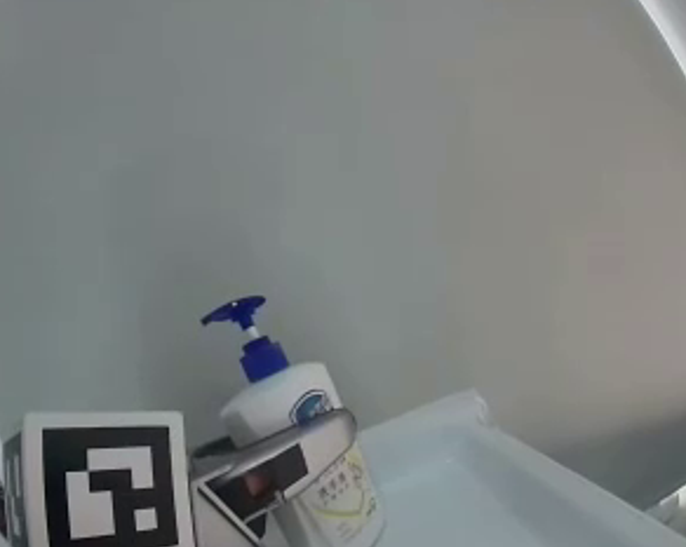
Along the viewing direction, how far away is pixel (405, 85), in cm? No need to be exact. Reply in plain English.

In this image, the depth of pixel (405, 85) is roughly 54cm.

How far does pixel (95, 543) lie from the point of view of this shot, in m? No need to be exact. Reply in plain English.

Pixel (95, 543) lies at roughly 0.09m from the camera.

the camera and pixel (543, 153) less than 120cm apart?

Yes.

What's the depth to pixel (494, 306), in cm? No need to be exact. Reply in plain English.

Pixel (494, 306) appears at a camera distance of 49cm.

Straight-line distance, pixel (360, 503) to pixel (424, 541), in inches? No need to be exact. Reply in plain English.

Going straight from pixel (360, 503) to pixel (424, 541) covers 2in.

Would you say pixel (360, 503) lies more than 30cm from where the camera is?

No.

